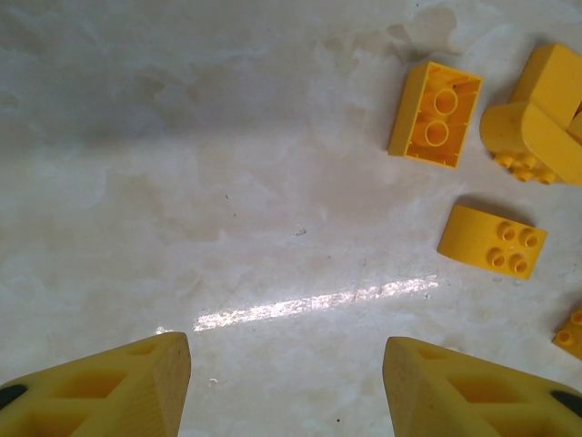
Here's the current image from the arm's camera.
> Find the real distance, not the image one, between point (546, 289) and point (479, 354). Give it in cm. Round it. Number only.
6
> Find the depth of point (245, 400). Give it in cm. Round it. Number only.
22
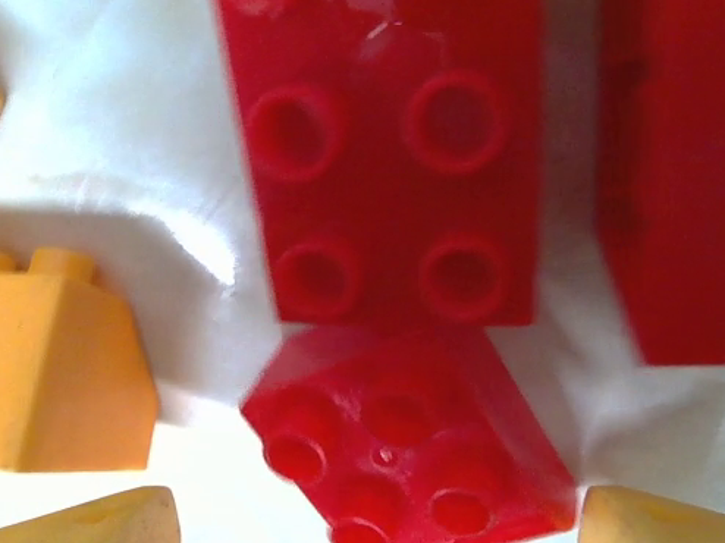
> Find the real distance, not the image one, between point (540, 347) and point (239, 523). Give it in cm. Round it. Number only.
8
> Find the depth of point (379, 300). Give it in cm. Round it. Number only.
7
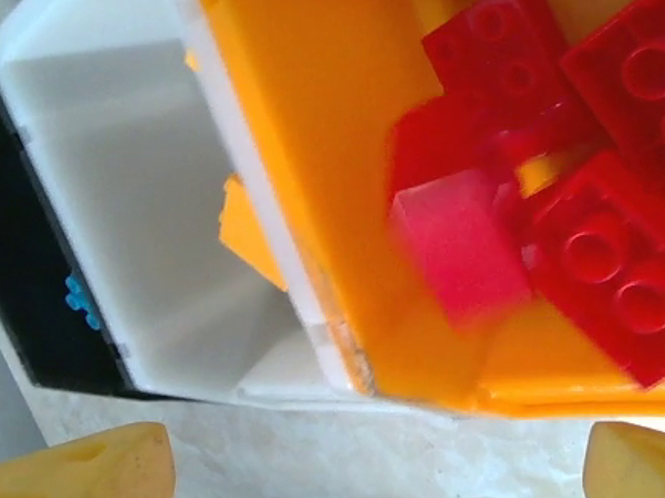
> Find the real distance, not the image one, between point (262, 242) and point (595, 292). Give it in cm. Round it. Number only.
13
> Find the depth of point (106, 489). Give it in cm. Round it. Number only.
8
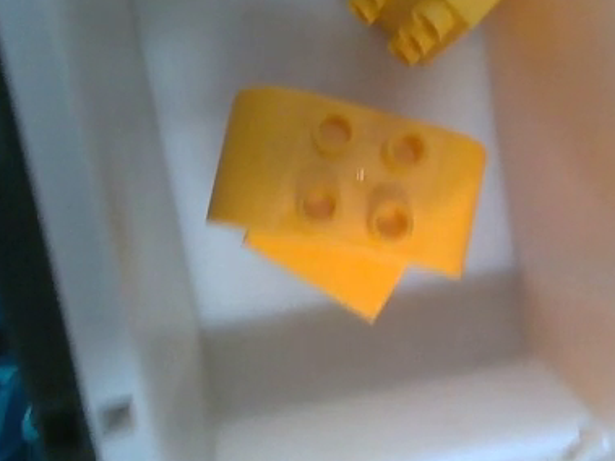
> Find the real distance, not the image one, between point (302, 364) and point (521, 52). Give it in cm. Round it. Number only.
11
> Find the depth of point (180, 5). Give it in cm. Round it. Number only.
18
